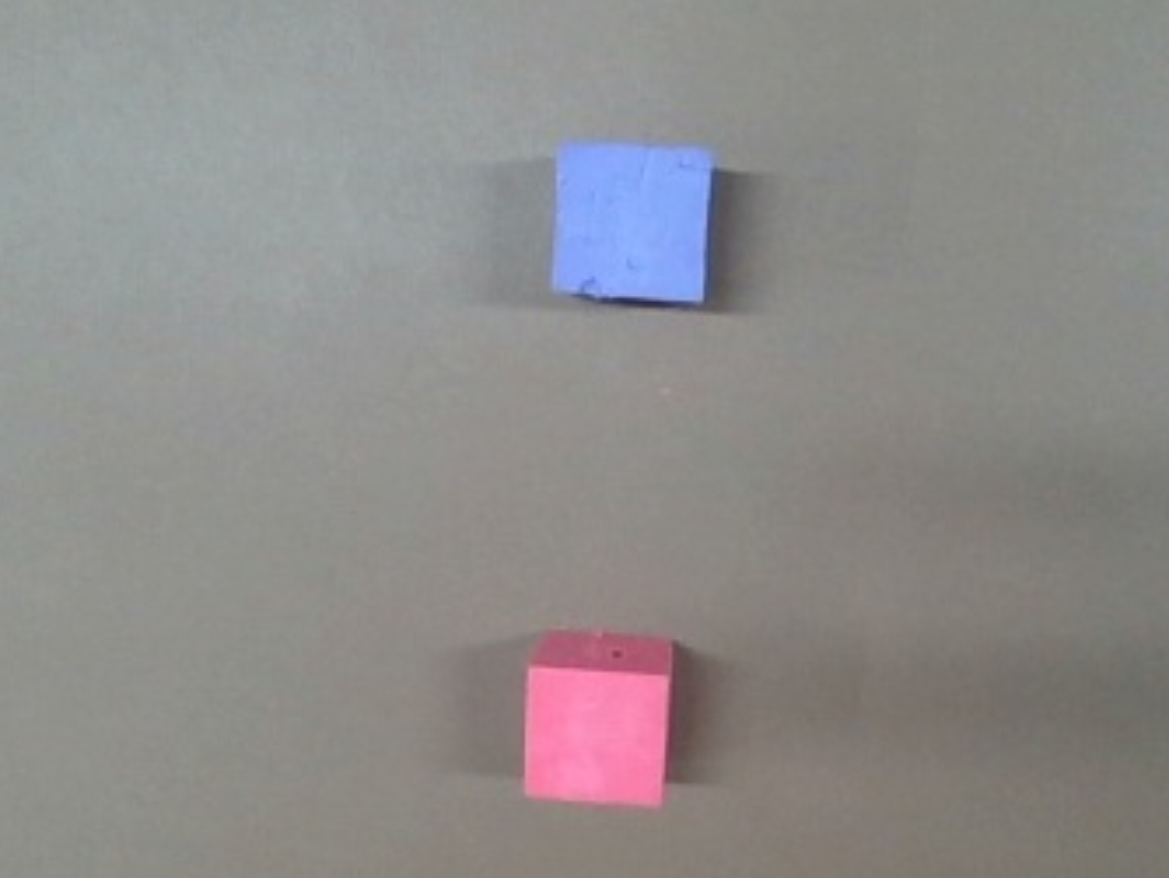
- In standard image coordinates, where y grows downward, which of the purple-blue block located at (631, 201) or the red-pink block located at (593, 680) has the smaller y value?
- the purple-blue block
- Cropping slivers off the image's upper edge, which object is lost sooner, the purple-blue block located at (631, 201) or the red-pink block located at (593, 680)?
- the purple-blue block
